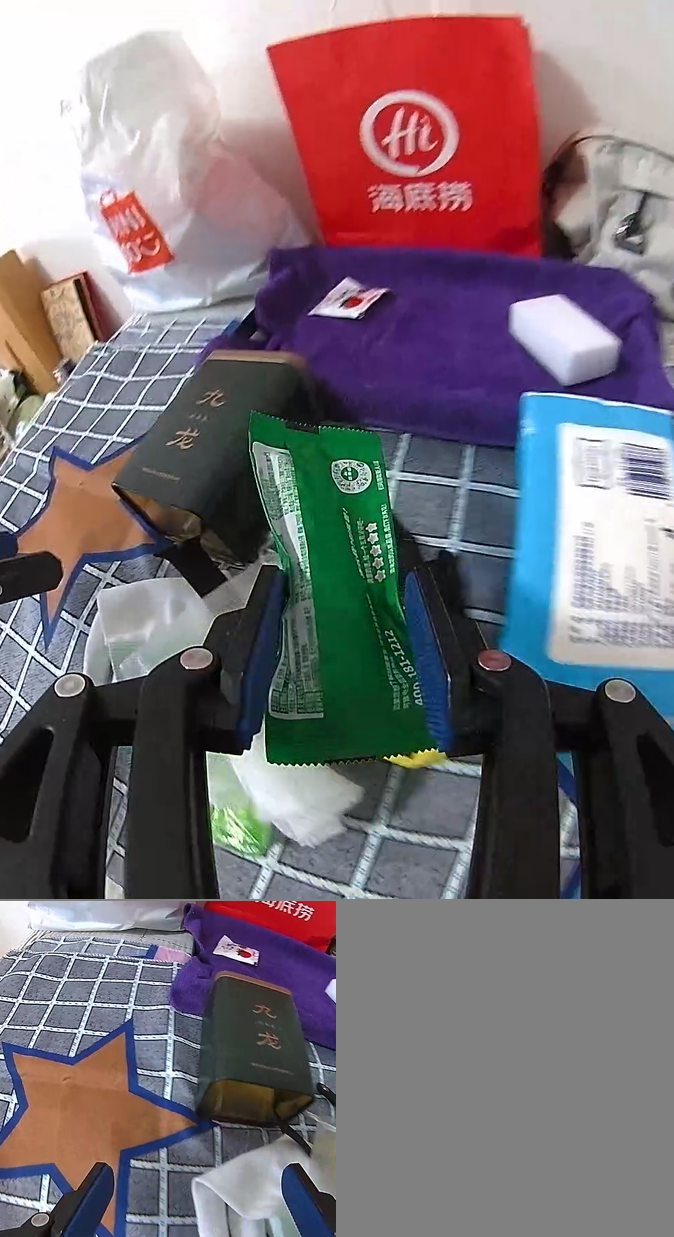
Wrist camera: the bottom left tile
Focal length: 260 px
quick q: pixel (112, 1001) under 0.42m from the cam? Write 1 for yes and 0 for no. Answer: 1
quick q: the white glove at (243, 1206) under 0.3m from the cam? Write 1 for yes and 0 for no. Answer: 1
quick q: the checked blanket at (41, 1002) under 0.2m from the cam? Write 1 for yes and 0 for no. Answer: 0
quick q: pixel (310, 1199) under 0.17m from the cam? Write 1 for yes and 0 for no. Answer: 1
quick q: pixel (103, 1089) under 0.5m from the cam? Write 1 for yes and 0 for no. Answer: 1
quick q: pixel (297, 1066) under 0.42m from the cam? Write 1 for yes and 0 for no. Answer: 1
